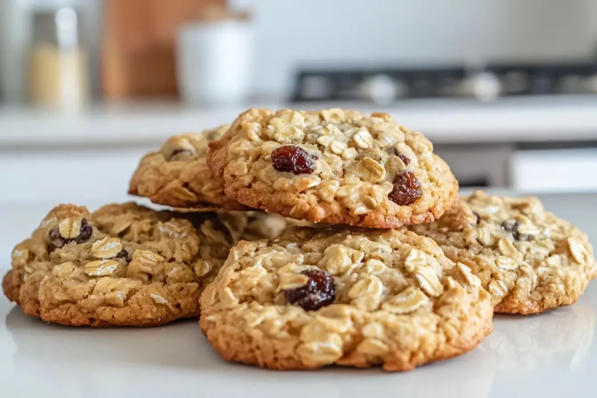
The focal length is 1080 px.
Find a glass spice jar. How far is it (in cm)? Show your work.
Pixel: (57, 60)
Edges: (55, 10), (59, 107)
Size in the image = √((59 − 55)² + (107 − 10)²) = 97 px
True size ≈ 11.3 cm
Depth = focal length × true size / size in the image = 1080 × 11.3 / 97 = 125.8 cm
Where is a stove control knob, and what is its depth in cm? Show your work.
Pixel: (380, 90)
Edges: (359, 89), (403, 90)
Size in the image = √((403 − 359)² + (90 − 89)²) = 44 px
True size ≈ 4.8 cm
Depth = focal length × true size / size in the image = 1080 × 4.8 / 44 = 117.8 cm
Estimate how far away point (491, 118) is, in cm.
108.3
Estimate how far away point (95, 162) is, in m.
1.063
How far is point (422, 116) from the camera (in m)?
1.081
